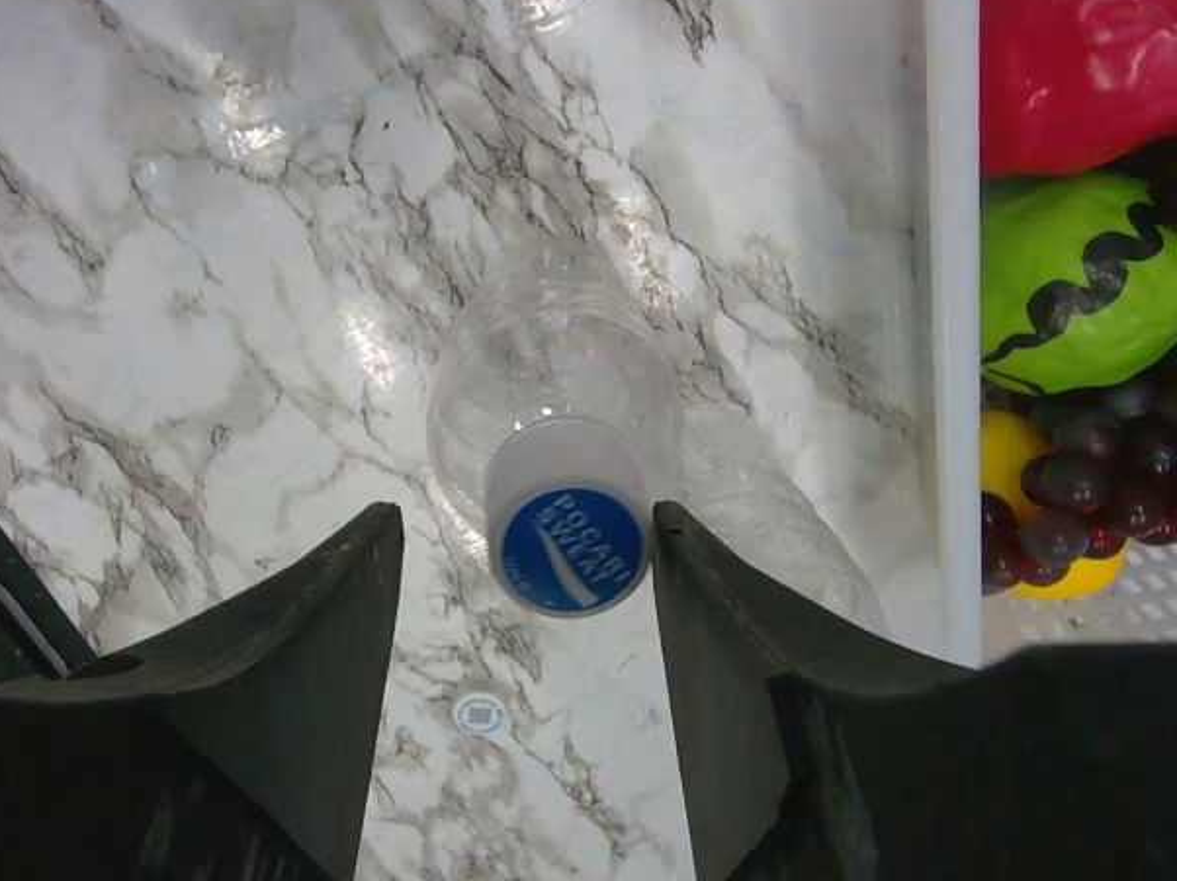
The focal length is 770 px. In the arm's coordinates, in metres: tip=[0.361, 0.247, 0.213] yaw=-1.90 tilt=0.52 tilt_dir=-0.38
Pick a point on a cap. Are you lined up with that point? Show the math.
Cap: pixel (566, 491)
Where the gripper would land: (525, 517)
Offset right in the picture ≈ 0.008 m
Offset up in the picture ≈ 0.014 m
Picture right, in the arm's axes = (cos(yaw), sin(yaw)) = (cos(-1.90), sin(-1.90)) = (-0.323, -0.946)
Picture up, in the arm's axes = (-sin(yaw), cos(yaw)) = (0.946, -0.323)
Move = offset right · picture right + offset up · picture up = 0.008 · (-0.323, -0.946) + 0.014 · (0.946, -0.323) = (0.011, -0.012) m
New position = tip + move = (0.361, 0.247) + (0.011, -0.012) = (0.372, 0.235) m
Length of the move = √(0.011² + (-0.012)²) = 0.016 m
Lined up (within 0.02 m)? 0.016 < 0.02, so yes
